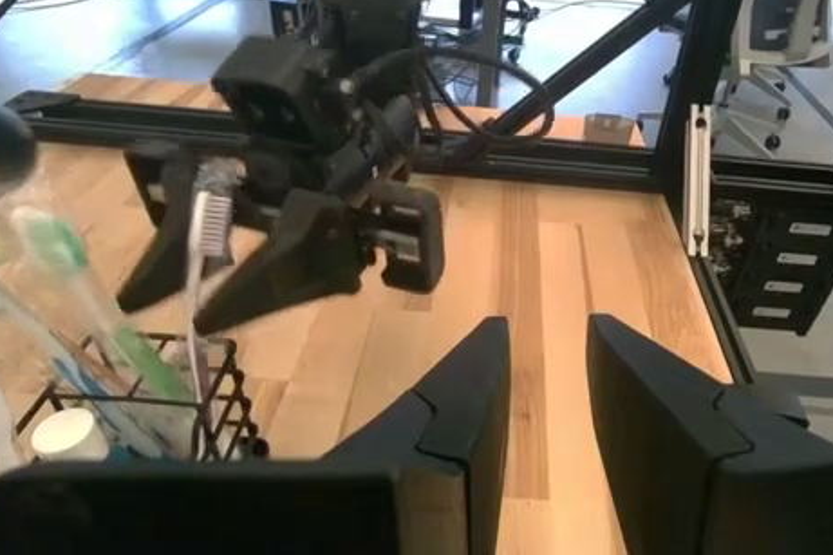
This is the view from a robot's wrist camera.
Operator check: the wrapped purple-handled brush at (206, 230) left or right of TCP?
[A] right
[B] left
Answer:
[B]
I'd like the distance from the camera to the wrapped purple-handled brush at (206, 230).
[A] 0.28 m
[B] 0.58 m
Answer:
[A]
